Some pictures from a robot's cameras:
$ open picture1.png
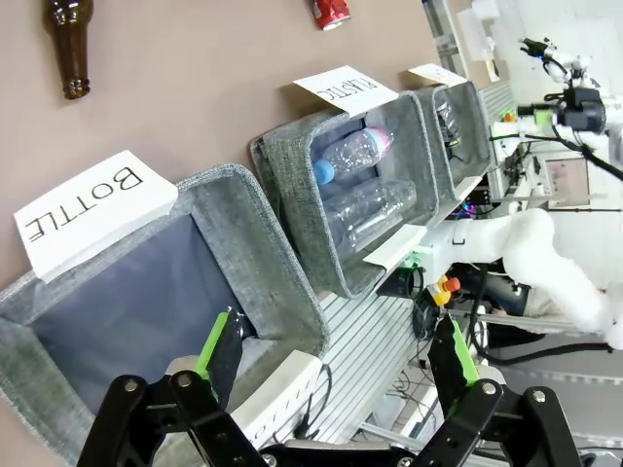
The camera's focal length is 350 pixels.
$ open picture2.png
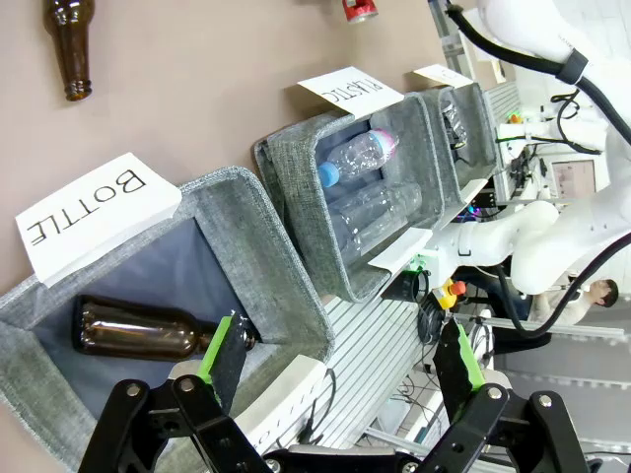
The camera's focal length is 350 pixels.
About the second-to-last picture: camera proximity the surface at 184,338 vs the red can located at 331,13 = The surface at 184,338
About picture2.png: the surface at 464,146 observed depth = 32.0 inches
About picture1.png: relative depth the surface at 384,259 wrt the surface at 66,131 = 11.0 inches
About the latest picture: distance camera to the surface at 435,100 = 22.0 inches
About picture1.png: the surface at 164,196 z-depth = 10.0 inches
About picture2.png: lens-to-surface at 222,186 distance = 13.0 inches
